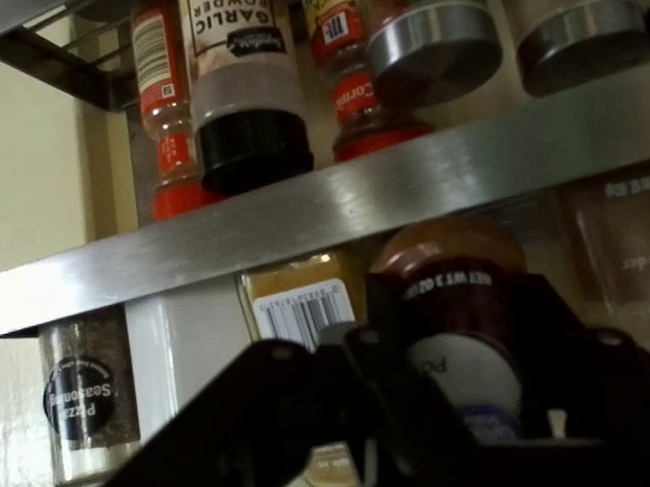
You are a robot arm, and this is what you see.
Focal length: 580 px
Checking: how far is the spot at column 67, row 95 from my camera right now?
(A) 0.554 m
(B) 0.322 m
(B)
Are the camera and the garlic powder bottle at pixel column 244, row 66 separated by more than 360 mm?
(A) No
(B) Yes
(A)
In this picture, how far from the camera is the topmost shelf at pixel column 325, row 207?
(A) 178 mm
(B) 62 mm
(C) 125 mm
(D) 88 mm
(A)
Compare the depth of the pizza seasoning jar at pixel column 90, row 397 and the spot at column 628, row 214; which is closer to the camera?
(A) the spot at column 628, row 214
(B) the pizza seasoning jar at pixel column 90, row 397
(A)
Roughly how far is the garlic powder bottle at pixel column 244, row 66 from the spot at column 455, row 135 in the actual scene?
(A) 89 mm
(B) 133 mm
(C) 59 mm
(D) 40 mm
(A)
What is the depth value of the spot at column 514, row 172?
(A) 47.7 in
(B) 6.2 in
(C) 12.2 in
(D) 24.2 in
(B)
